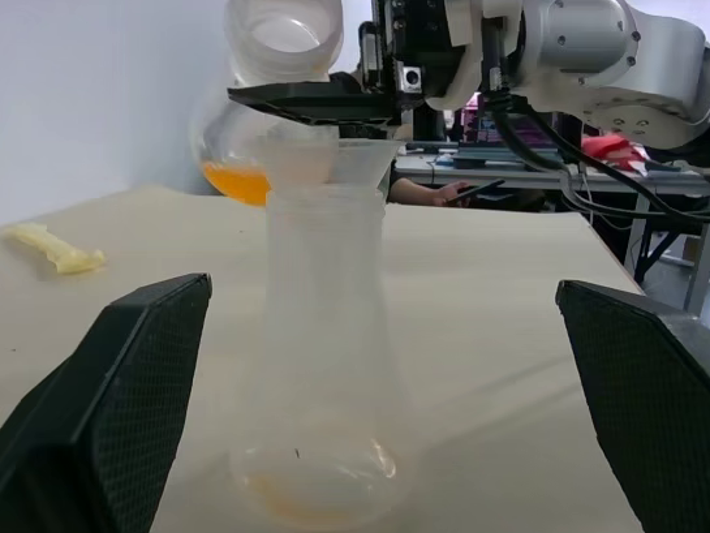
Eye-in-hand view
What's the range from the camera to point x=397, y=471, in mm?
235 mm.
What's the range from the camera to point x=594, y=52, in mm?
250 mm.
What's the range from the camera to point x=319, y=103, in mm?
208 mm.
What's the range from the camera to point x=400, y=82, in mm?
212 mm.
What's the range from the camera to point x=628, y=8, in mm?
253 mm.
